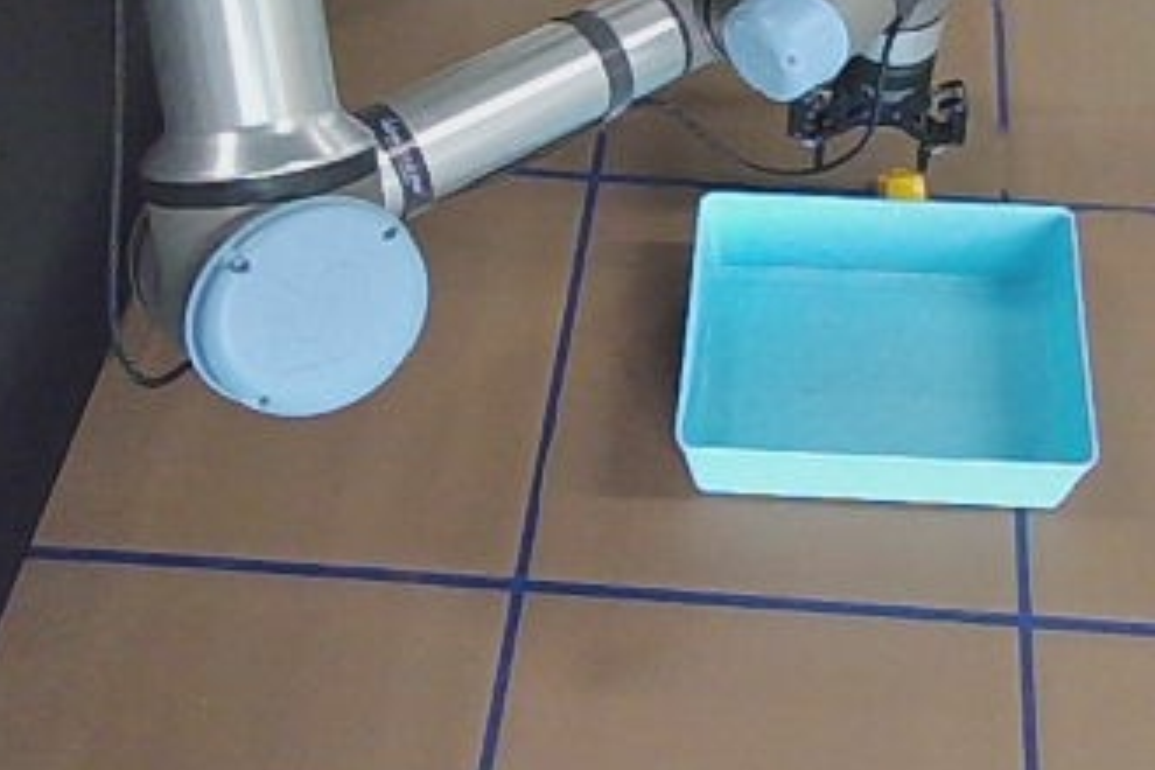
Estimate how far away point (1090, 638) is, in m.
1.000
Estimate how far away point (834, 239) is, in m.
1.173
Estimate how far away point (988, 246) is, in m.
1.162
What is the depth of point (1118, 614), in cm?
100.9
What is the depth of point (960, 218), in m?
1.129
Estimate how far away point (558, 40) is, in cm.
88.9
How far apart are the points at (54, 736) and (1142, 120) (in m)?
1.083
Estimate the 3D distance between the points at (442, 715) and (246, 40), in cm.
57.3
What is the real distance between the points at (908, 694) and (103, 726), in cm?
60.1
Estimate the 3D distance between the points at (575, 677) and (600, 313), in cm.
32.1
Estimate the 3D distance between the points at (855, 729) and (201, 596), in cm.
52.1
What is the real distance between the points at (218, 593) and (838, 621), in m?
0.487
